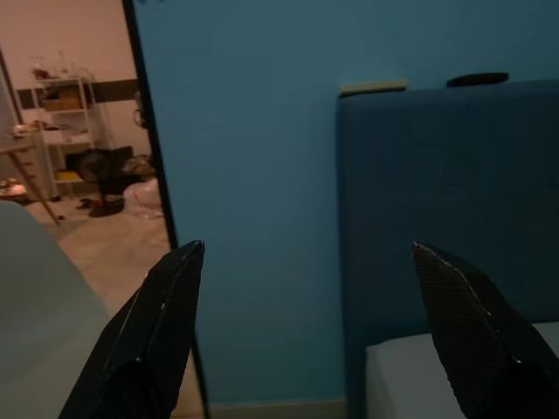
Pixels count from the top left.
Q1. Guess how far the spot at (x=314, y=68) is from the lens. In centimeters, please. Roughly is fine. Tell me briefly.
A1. The spot at (x=314, y=68) sits 79 centimetres from the camera.

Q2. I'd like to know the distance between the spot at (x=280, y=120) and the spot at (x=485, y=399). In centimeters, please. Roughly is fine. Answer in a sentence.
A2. The straight-line distance between the spot at (x=280, y=120) and the spot at (x=485, y=399) is 78 centimetres.

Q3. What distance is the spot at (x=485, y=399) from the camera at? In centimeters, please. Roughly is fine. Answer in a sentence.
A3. The range from the camera to the spot at (x=485, y=399) is 7 centimetres.

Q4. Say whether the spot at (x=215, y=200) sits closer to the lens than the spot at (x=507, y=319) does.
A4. no

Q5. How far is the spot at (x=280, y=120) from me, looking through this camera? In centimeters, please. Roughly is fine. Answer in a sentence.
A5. The distance from the camera to the spot at (x=280, y=120) comes out to 81 centimetres.

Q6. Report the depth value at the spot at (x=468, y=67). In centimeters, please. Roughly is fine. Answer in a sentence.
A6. Seen from the camera, the spot at (x=468, y=67) lies at a depth of 80 centimetres.

